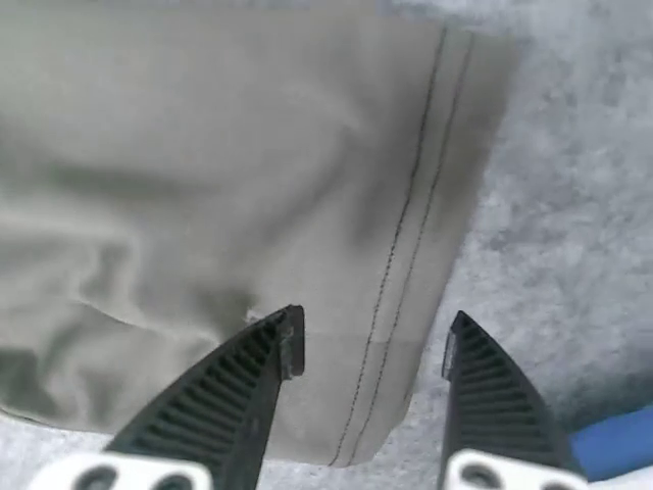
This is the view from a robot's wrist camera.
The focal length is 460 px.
nearer the camera? the surface at [567, 346] or the surface at [468, 20]
the surface at [468, 20]
Could you tell me how far apart the surface at [219, 70] and the surface at [479, 249] really are? In millimetres, please.
98 millimetres
Could you figure out which of the surface at [219, 70] and the surface at [479, 249] is farther away?
the surface at [479, 249]
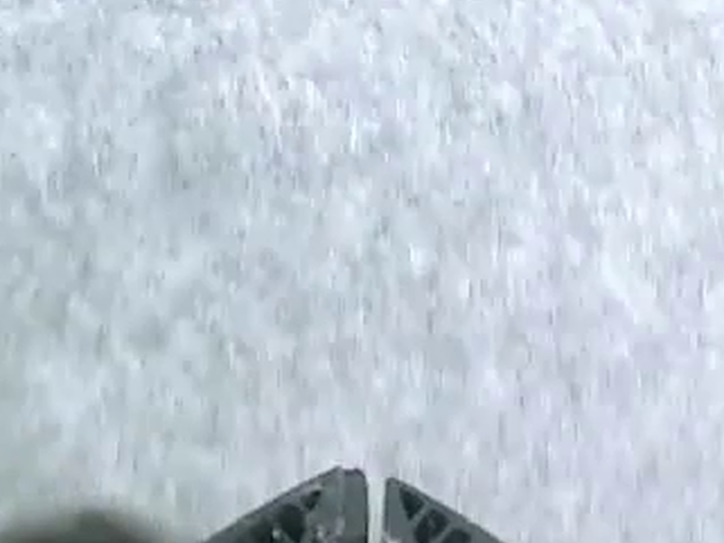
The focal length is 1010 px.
nearer the camera? the surface at [181, 514] or the surface at [519, 296]
the surface at [181, 514]
Could you tell me how far apart the surface at [519, 296] and the surface at [181, 514] really are? In millimetres, please.
92 millimetres
Could you figure out which of the surface at [610, 152] and the surface at [355, 395] is farther away?
the surface at [610, 152]
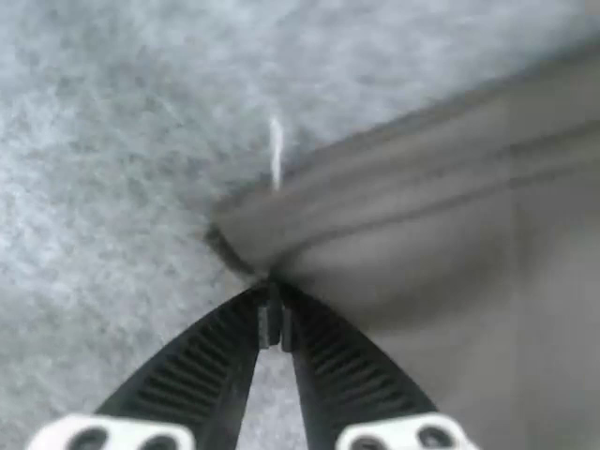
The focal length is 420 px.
Could you tell me how far apart the surface at [218, 93] and the surface at [209, 175] really are? In millimetres, please.
21 millimetres
